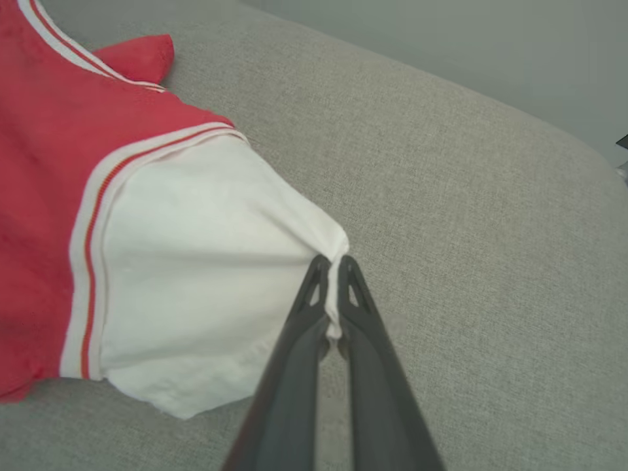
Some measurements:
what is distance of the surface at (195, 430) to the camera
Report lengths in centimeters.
Its depth is about 17.0 centimeters.
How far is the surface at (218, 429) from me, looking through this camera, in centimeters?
Approximately 17.1 centimeters.
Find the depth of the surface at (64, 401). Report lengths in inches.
Looks like 6.6 inches.
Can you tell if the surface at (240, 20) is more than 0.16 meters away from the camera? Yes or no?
Yes.
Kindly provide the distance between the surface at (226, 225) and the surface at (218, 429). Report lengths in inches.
roughly 4.8 inches
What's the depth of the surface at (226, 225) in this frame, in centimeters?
Its depth is about 11.7 centimeters.
